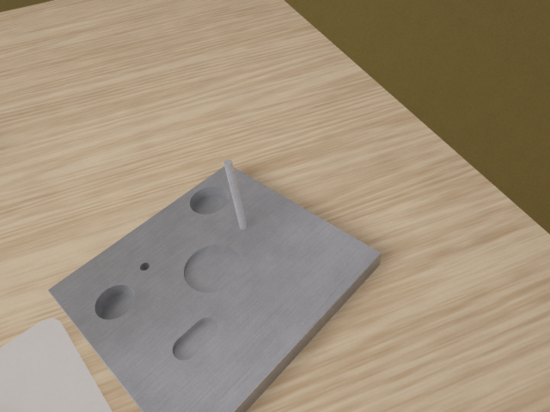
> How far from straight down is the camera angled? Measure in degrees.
~45°
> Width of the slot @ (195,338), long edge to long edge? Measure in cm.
~1.5 cm
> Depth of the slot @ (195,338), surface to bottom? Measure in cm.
~0.4 cm
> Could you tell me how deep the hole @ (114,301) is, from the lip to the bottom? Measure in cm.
~1.1 cm
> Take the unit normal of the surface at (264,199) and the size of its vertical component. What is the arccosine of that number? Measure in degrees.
~0°
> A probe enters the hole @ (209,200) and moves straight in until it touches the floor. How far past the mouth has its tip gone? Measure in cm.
~0.9 cm
